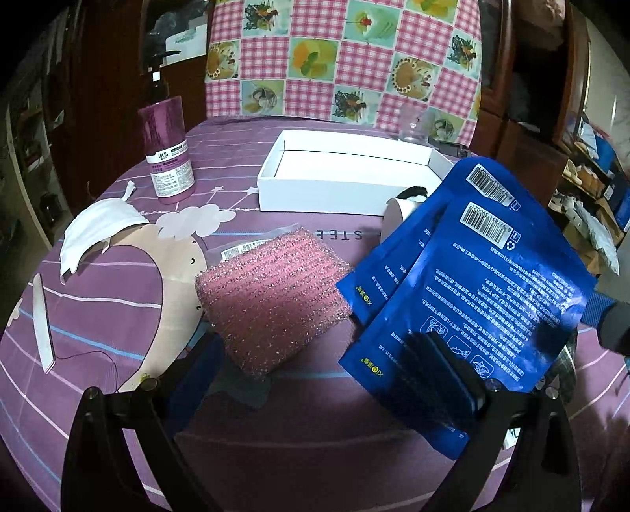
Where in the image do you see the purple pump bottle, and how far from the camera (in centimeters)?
<167, 154>, 21.6 centimetres

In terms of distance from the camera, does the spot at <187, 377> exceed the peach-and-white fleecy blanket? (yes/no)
not in frame

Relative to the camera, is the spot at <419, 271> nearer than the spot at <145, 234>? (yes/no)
yes

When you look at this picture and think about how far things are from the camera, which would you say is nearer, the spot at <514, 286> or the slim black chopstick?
slim black chopstick not visible

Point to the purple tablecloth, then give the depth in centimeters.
<299, 445>, 10.0 centimetres

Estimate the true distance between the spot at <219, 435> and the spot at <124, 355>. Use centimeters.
9.2 centimetres

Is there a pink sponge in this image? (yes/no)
yes

